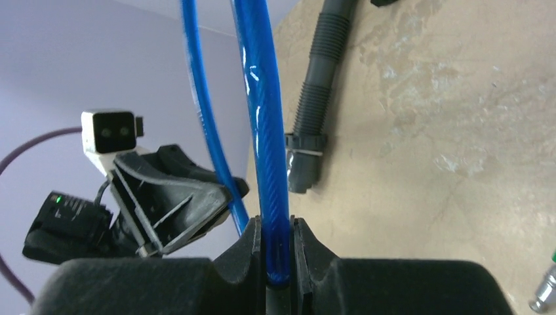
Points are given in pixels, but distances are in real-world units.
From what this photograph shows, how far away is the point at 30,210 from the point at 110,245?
54.4 cm

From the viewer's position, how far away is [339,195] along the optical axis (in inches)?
15.50

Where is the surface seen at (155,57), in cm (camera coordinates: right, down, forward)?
(-34.0, -27.6, 75.5)

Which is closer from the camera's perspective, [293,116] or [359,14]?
[359,14]

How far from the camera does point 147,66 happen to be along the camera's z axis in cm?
74.8

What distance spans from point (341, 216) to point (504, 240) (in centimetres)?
19.9

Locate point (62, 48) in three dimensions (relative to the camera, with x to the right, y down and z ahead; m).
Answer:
(-0.531, -0.271, 0.678)

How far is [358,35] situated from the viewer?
39.2cm

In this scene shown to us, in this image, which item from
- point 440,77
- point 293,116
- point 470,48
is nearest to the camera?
point 470,48

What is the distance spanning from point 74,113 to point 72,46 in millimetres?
162

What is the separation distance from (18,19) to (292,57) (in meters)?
0.636

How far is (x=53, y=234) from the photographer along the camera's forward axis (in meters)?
0.273

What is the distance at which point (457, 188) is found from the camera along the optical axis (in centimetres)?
23.9

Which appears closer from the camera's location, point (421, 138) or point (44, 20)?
point (421, 138)

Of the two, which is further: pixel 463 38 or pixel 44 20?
pixel 44 20

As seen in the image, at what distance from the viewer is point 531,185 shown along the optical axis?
192 mm

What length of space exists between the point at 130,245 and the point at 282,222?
24.0cm

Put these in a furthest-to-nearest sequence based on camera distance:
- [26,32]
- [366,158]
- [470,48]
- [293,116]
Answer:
[26,32]
[293,116]
[366,158]
[470,48]

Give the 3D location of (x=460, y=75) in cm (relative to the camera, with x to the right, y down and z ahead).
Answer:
(15.6, -7.5, 24.8)

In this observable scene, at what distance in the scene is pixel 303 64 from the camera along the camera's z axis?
0.550m

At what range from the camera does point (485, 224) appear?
0.216m

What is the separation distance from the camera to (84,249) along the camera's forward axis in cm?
28.6

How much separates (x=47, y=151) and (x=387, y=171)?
0.766 meters
